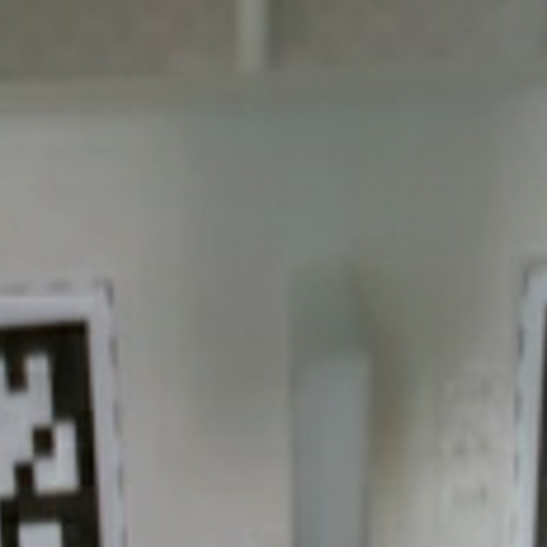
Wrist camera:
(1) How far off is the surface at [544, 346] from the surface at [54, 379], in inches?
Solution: Around 2.3 in, point to point.
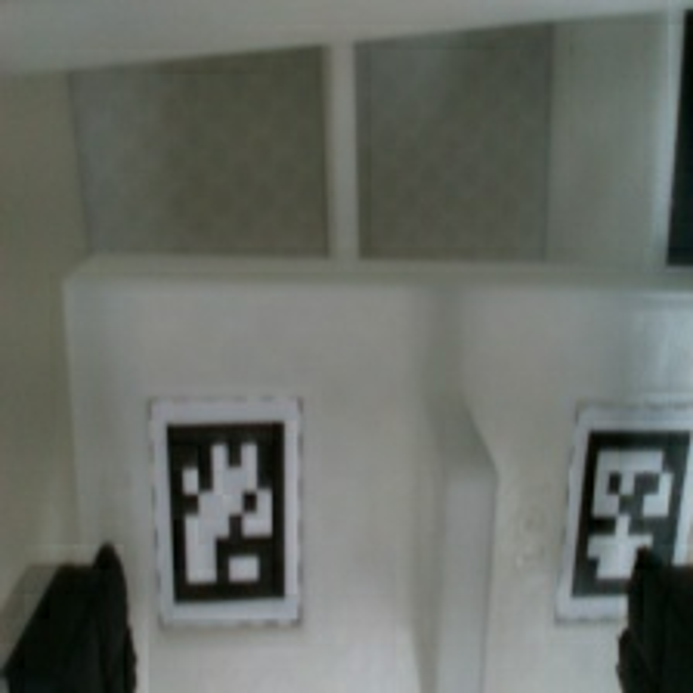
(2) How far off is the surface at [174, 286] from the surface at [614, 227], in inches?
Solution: Around 3.6 in, point to point.
